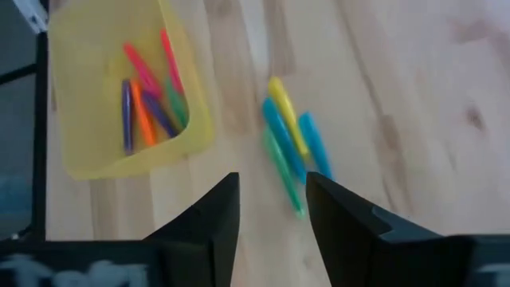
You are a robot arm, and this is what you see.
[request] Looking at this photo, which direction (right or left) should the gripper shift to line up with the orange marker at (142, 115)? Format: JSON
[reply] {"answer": "left"}
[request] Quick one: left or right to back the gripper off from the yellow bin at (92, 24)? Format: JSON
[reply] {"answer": "right"}
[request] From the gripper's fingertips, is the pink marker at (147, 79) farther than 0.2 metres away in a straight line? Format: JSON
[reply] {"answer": true}
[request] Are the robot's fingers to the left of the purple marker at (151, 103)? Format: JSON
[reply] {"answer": false}
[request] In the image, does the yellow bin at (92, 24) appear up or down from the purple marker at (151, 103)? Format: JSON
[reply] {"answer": "up"}
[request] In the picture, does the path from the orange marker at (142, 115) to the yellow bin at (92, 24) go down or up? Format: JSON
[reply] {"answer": "up"}
